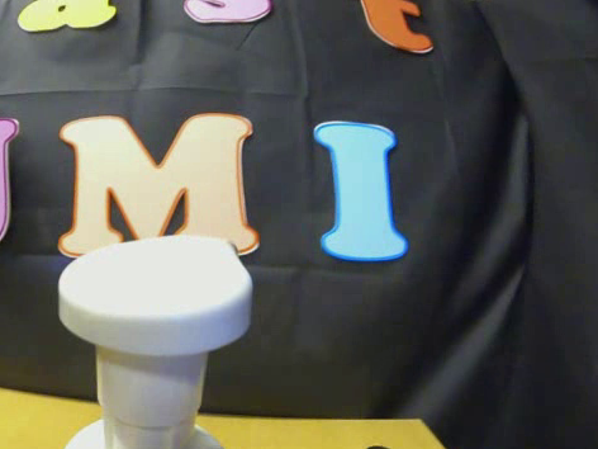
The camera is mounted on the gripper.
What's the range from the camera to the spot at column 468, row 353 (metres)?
0.862 metres, roughly.
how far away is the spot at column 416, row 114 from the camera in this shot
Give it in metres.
Depth: 0.880 metres.
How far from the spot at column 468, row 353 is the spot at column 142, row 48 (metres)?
I'd say 1.027 metres.
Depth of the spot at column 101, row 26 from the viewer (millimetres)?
743 millimetres from the camera.
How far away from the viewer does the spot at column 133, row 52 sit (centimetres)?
74.8 centimetres.
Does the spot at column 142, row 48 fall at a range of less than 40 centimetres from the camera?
No
